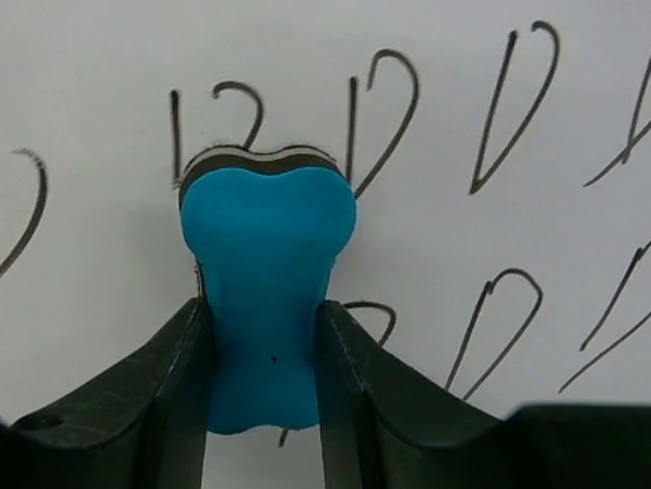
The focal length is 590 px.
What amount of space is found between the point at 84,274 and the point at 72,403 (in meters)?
0.077

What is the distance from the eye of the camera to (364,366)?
3.87 inches

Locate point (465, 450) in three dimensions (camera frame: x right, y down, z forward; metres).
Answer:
(0.010, 0.015, 0.043)

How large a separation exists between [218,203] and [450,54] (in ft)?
0.216

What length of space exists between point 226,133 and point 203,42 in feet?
0.071

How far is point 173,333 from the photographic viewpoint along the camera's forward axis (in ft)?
0.373

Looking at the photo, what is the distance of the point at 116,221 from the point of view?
146 millimetres

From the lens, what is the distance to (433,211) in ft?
0.519

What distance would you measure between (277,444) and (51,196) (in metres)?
0.105

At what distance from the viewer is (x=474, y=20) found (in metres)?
0.138

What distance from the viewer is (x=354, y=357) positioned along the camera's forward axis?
103 millimetres

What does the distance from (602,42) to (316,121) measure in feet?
0.234

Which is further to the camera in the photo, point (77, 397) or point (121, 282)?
point (121, 282)

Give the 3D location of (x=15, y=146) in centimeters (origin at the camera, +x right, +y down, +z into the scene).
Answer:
(-7.5, -2.4, 13.5)

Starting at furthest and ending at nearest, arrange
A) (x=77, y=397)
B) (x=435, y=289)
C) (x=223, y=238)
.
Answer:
(x=435, y=289), (x=223, y=238), (x=77, y=397)

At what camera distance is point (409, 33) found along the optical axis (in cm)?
13.7

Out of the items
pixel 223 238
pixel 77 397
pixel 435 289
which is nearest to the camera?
pixel 77 397

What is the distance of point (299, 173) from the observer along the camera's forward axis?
0.124 meters

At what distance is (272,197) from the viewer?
4.90 inches

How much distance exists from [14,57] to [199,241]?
0.061 meters

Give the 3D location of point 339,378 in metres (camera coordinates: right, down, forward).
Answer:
(0.002, 0.021, 0.095)

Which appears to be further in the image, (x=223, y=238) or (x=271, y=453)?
(x=271, y=453)

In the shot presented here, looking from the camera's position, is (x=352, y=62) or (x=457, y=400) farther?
(x=352, y=62)
